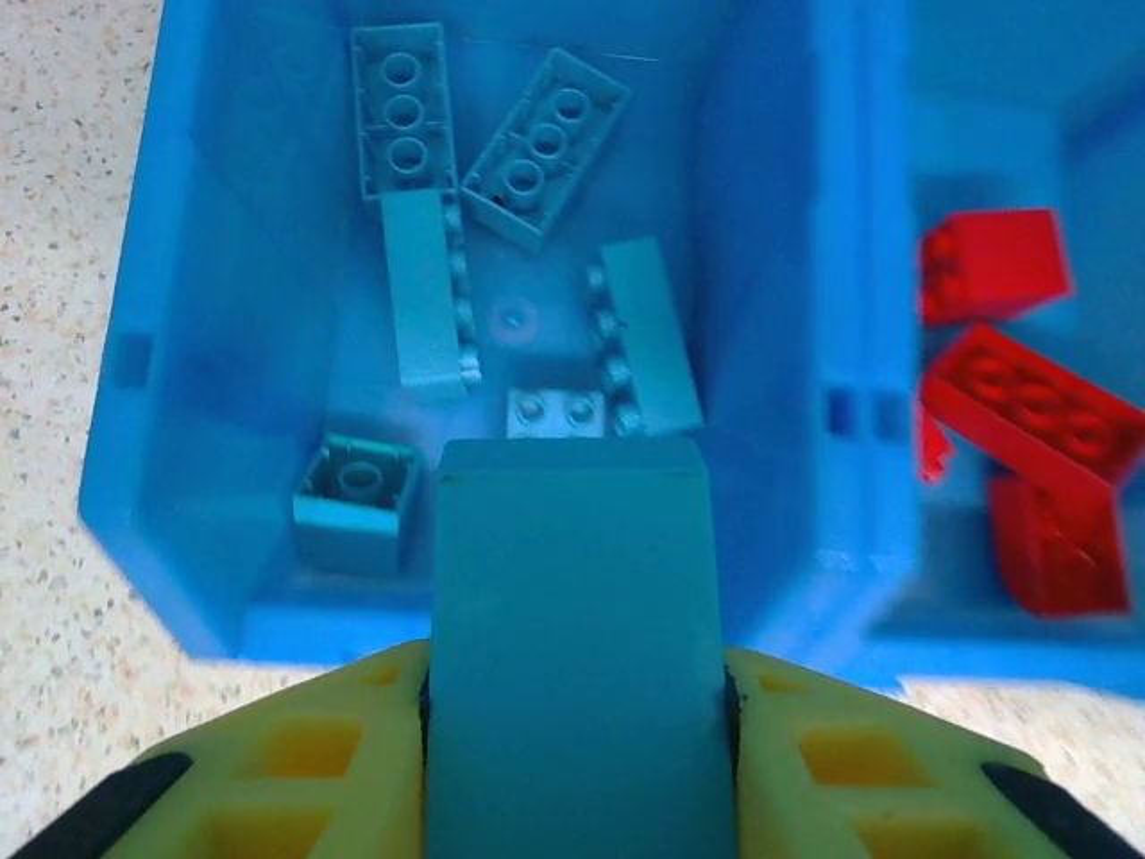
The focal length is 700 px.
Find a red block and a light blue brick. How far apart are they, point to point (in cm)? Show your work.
Red block: pixel (992, 263), depth ≈ 23.6 cm
Light blue brick: pixel (539, 160), depth ≈ 23.8 cm
Gap across the image ≈ 15.9 cm
Depth gap = 23.8 − 23.6 = 0.2 cm
Total distance = √(gap across the image² + depth gap²) = √(15.9² + 0.2²) = 15.9 cm
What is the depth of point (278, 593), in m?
0.191
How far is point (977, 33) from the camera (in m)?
0.246
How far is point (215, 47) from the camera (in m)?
0.150
